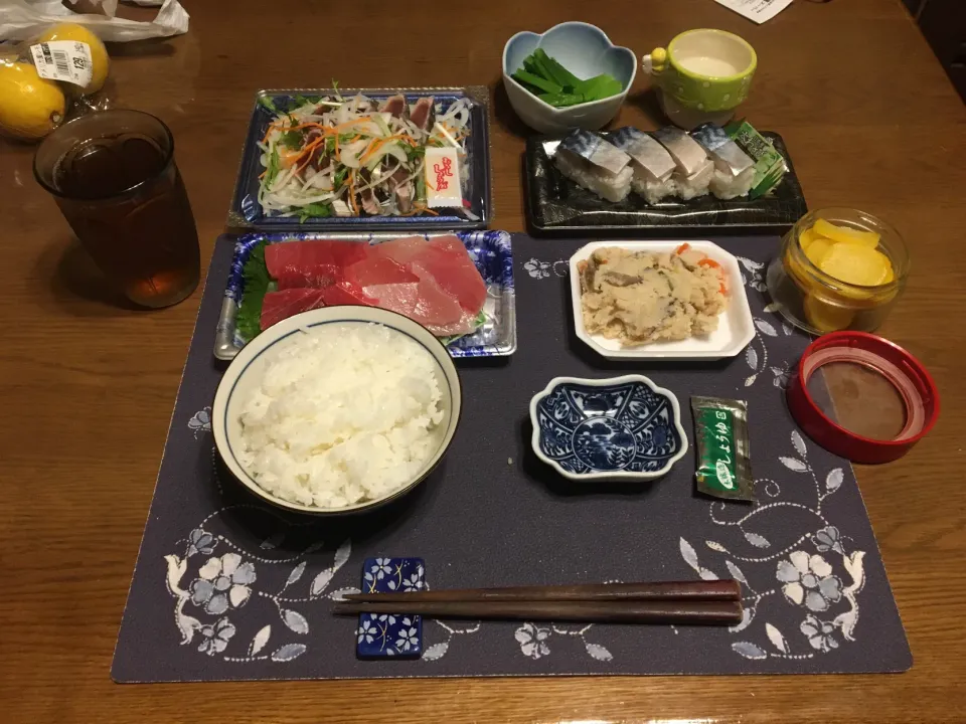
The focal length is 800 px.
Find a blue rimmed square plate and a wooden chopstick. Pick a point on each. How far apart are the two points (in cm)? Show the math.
Blue rimmed square plate: pixel (468, 346), depth: about 51.5 cm
Wooden chopstick: pixel (560, 609), depth: about 41.7 cm
Gap across the image: about 14.8 cm
Depth gap = 51.5 - 41.7 = 9.8 cm
Straight-line distance = sqrt(gap across the image^2 + depth gap^2) = sqrt(14.8^2 + 9.8^2) = 17.8 cm
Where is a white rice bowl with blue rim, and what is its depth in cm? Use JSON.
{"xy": [338, 414], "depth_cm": 44.1}
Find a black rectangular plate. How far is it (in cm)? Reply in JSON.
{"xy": [646, 218], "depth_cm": 57.8}
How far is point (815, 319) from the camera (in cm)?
52.8
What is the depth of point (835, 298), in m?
0.51
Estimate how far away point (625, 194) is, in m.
0.59
